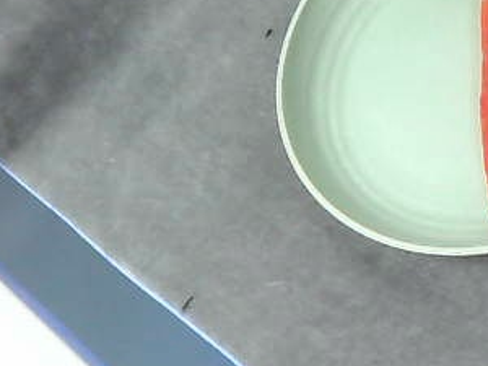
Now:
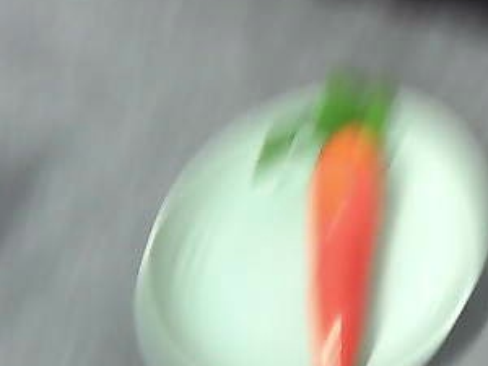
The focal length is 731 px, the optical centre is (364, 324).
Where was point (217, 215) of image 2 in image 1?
[368, 0]
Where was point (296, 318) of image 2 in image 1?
[463, 131]
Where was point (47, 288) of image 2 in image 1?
[179, 90]
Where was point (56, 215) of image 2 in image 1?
[184, 1]
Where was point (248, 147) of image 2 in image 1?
out of view
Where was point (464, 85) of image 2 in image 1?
out of view
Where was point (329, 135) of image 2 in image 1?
out of view
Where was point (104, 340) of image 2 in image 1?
[243, 152]
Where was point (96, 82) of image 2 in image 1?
out of view
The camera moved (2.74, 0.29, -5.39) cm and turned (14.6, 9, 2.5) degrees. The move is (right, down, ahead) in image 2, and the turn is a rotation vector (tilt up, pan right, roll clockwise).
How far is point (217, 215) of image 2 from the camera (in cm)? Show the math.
In image 1: (368, 0)
Lens distortion: small
Corrected for the turn = (368, 0) rotated by (-14.6, -9, -2.5) degrees = (246, 204)
Disparity in x = 246 - 217 = 29 px
Pixels from centre = 246 - 364 = -118 px
Depth = (focal length · move right - pixels from centre · move ahead) / disparity = (731 · 2.74 - (-118) · (-5.39)) / 29 = (2002.94 - 636.02) / 29 = 1366.92 / 29 = 47.1 cm
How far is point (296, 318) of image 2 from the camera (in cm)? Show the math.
In image 1: (463, 131)
Lens distortion: small
Corrected for the turn = (463, 131) rotated by (-14.6, -9, -2.5) degrees = (341, 321)
Disparity in x = 341 - 296 = 45 px
Pixels from centre = 341 - 364 = -23 px
Depth = (focal length · move right - pixels from centre · move ahead) / disparity = (731 · 2.74 - (-23) · (-5.39)) / 45 = (2002.94 - 123.97) / 45 = 1878.97 / 45 = 41.8 cm
